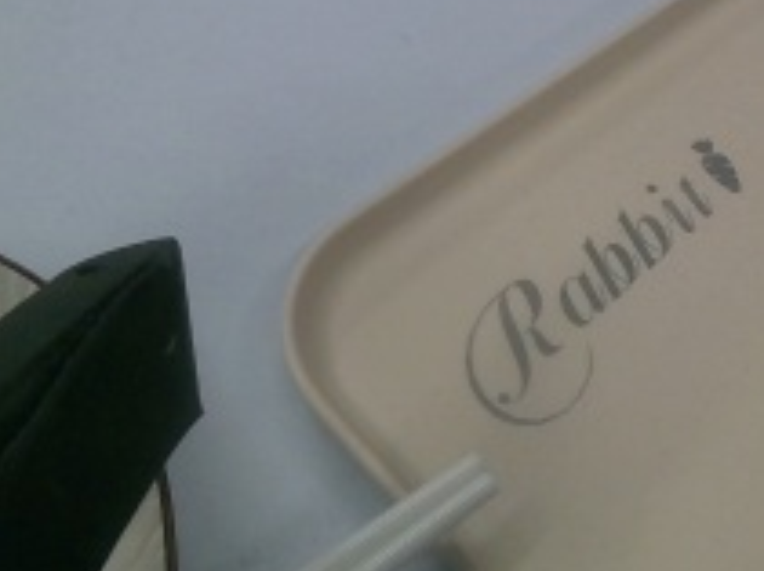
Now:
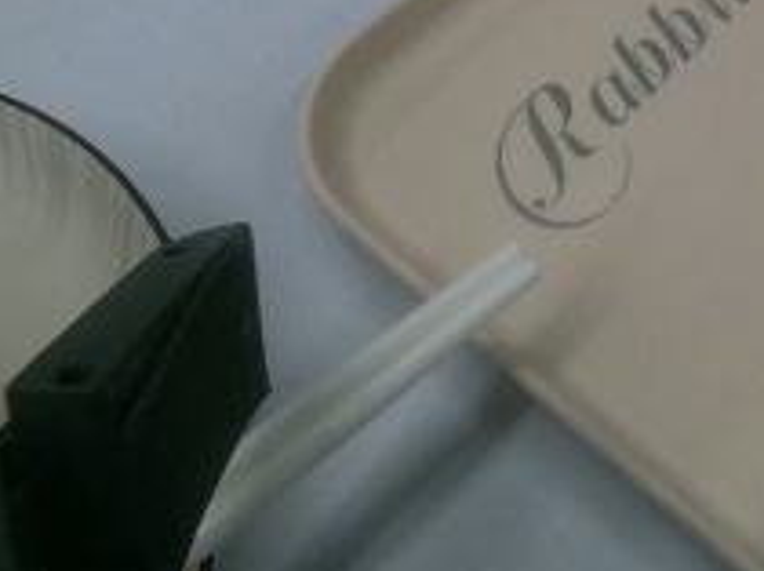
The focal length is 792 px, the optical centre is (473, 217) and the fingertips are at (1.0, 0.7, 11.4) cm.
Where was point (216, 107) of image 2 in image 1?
[205, 271]
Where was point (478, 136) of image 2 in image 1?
[451, 325]
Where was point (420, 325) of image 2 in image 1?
[385, 528]
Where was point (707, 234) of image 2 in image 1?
[661, 442]
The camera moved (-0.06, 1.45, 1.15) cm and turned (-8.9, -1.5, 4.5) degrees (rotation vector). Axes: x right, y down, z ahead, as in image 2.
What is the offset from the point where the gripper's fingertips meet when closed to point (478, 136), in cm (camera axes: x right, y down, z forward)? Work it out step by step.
In image 1: (451, 325)
Lens distortion: small
Without the rotation = (451, 325) rotated by (8.9, 1.5, -4.5) degrees = (476, 202)
Shift in y = 202 − 136 = 66 px
Pixels from centre = 202 − 217 = -15 px
Depth = (focal length × move down − pixels from centre × move ahead) / shift = (792 × 1.45 − (-15) × 1.15) / 66 = (1148.4 − (-17.25)) / 66 = 1165.65 / 66 = 17.7 cm
Right of the camera = (x − centre x) × depth / focal length = (478 − 473) × 17.7 / 792 = 0.1 cm
Down from the camera = (y − centre y) × depth / focal length = (136 − 217) × 17.7 / 792 = -1.8 cm
Offset = (right, down, depth) − fingertips = (0.1, -1.8, 17.7) − (1.0, 0.7, 11.4) = (-0.9, -2.5, 6.3) cm
Between the fingers? no
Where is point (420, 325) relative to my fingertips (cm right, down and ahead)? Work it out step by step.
In image 1: (385, 528)
Lens distortion: small
Without the rotation = (385, 528) rotated by (8.9, 1.5, -4.5) degrees = (428, 398)
Shift in y = 398 − 325 = 73 px
Pixels from centre = 398 − 217 = 181 px
Depth = (focal length × move down − pixels from centre × move ahead) / shift = (792 × 1.45 − 181 × 1.15) / 73 = (1148.4 − 208.15) / 73 = 940.25 / 73 = 12.9 cm
Right of the camera = (x − centre x) × depth / focal length = (420 − 473) × 12.9 / 792 = -0.9 cm
Down from the camera = (y − centre y) × depth / focal length = (325 − 217) × 12.9 / 792 = 1.8 cm
Offset = (right, down, depth) − fingertips = (-0.9, 1.8, 12.9) − (1.0, 0.7, 11.4) = (-1.9, 1.1, 1.5) cm
Between the fingers? maybe
